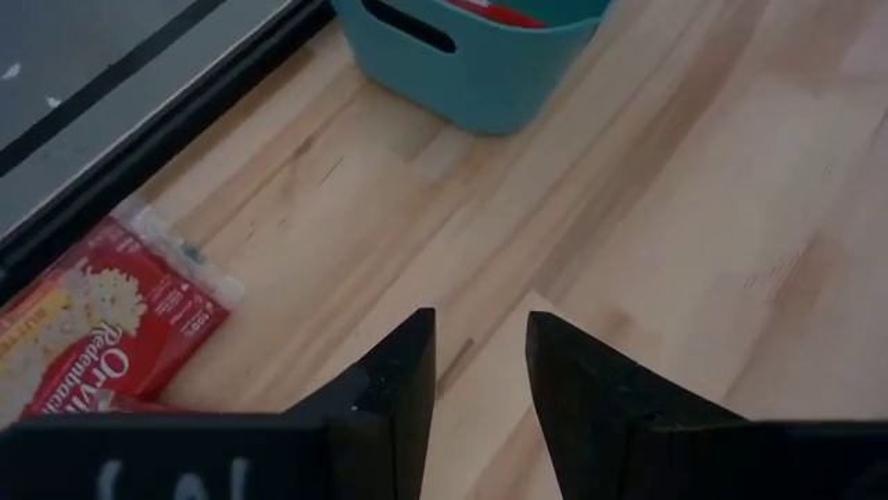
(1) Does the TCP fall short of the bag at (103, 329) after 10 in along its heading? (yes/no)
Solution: no
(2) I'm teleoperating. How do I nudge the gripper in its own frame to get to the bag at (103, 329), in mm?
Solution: 213 mm left, then 76 mm down, then 133 mm forward
